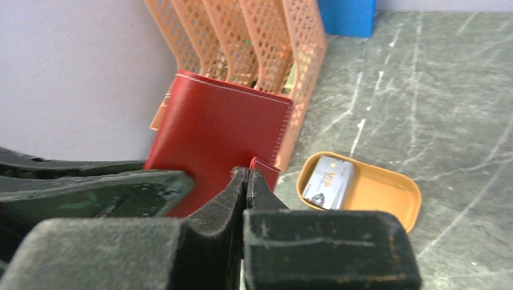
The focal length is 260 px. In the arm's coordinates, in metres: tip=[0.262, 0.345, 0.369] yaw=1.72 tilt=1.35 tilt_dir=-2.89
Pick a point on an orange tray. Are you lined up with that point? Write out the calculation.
Orange tray: pixel (383, 191)
Going straight down, the gripper lands at: (343, 240)
Error right in the picture: about 0.078 m
Error up in the picture: about 0.075 m
Picture right, in the arm's axes = (cos(yaw), sin(yaw)) = (cos(1.72), sin(1.72)) = (-0.149, 0.989)
Picture up, in the arm's axes = (-sin(yaw), cos(yaw)) = (-0.989, -0.149)
Move = error right * picture right + error up * picture up = 0.078 * (-0.149, 0.989) + 0.075 * (-0.989, -0.149) = (-0.086, 0.066) m
Target = tip + move = (0.262, 0.345) + (-0.086, 0.066) = (0.176, 0.411) m
Distance to move = sqrt((-0.086)^2 + 0.066^2) = 0.108 m
Lined up (within 0.02 m)? 0.108 >= 0.02, so no
